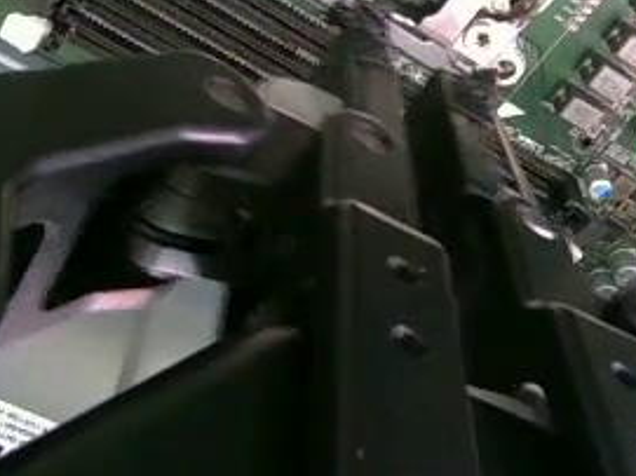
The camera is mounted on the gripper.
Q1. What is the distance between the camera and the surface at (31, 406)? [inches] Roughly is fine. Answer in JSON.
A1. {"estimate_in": 7}

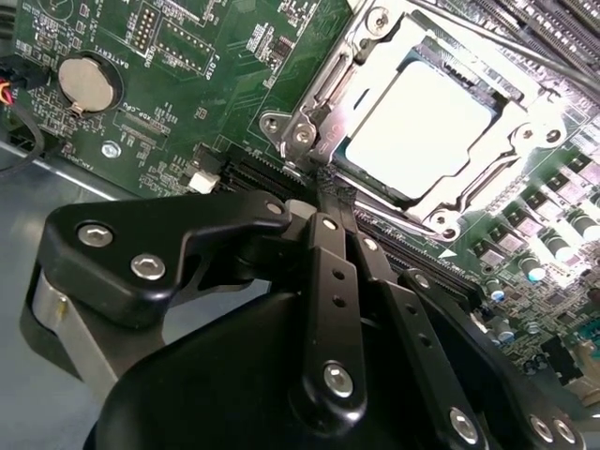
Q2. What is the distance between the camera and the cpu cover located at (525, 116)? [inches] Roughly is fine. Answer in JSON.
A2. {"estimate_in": 5}

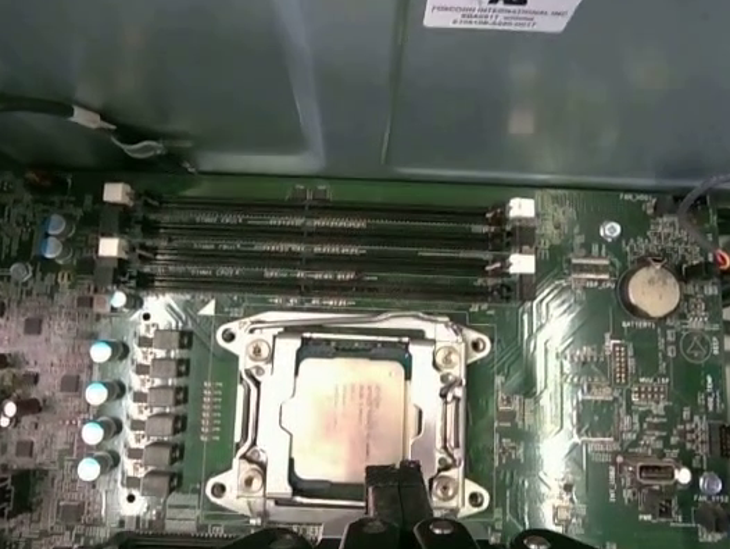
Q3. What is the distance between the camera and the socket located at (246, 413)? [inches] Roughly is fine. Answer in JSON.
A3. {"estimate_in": 8}

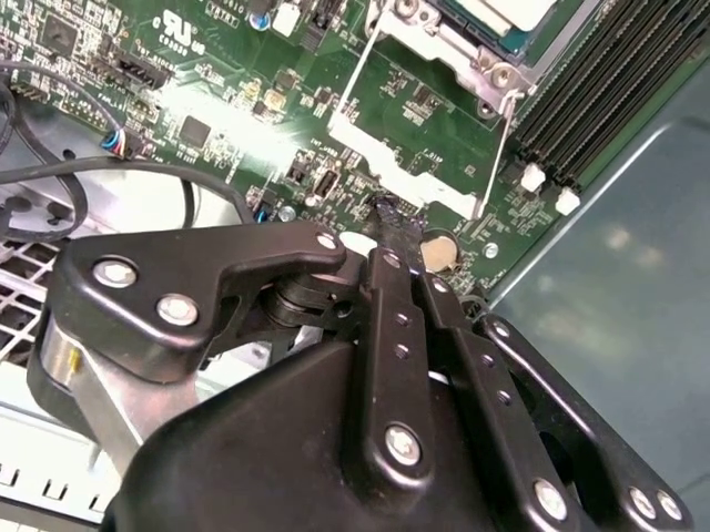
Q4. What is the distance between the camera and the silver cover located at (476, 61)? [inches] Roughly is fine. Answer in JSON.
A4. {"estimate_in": 7}

